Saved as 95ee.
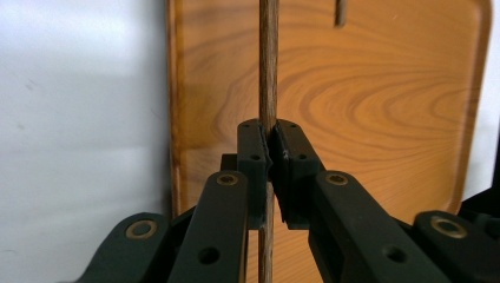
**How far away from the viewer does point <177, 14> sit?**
4.0 inches

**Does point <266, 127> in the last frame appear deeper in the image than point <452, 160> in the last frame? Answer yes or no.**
no

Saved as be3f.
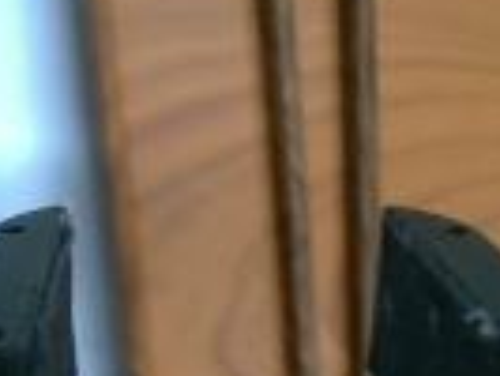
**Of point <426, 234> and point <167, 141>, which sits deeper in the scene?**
point <167, 141>

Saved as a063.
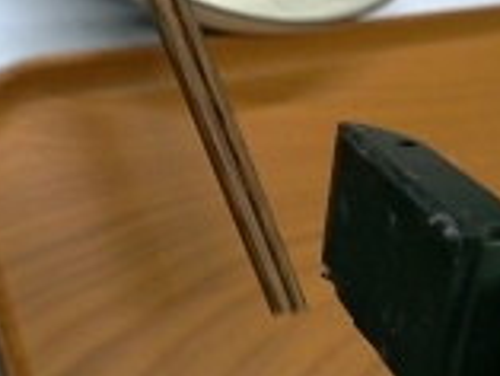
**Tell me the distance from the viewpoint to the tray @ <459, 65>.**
11.2 inches

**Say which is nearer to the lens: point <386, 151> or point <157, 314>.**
point <386, 151>

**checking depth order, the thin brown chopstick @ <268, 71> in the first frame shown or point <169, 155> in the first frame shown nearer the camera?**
the thin brown chopstick @ <268, 71> in the first frame shown

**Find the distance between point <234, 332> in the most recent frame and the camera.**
7.3 inches

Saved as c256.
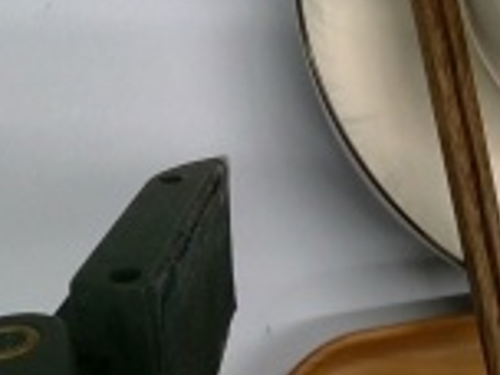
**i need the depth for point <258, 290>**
7.6 inches

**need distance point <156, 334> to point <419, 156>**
5.7 inches

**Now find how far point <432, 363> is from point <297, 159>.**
2.7 inches

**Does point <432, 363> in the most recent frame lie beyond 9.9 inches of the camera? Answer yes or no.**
no

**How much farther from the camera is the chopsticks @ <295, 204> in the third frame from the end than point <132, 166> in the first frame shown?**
2.9 inches

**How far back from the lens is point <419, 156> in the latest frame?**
8.1 inches

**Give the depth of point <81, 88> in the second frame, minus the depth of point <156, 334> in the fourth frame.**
3.4 inches

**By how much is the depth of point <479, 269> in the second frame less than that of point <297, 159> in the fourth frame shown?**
4.4 inches

